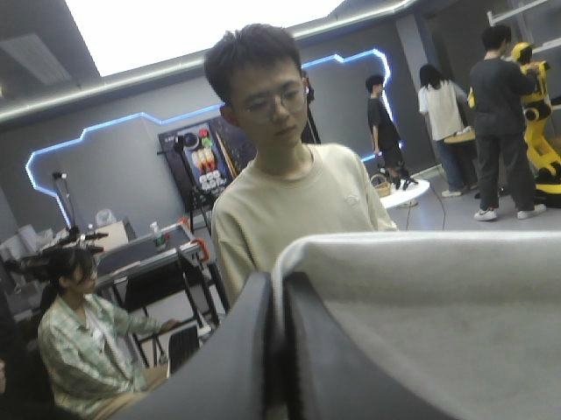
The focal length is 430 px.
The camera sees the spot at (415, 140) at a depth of 17.2 ft.
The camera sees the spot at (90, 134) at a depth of 14.2 ft.
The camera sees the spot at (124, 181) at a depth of 14.3 ft.
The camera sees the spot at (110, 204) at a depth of 14.3 ft.
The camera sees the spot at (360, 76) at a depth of 17.0 ft.
